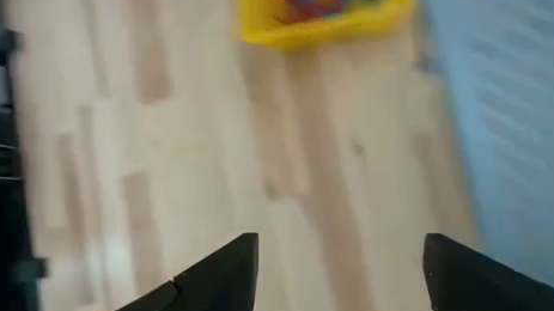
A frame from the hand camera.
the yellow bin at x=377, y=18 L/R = Right
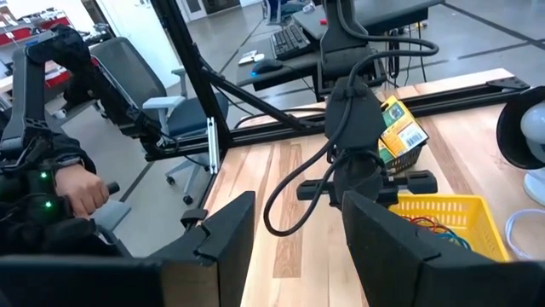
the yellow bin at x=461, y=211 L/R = Right
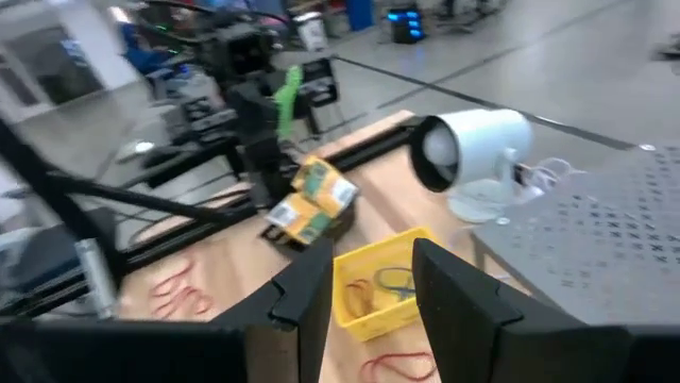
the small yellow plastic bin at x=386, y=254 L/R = Right
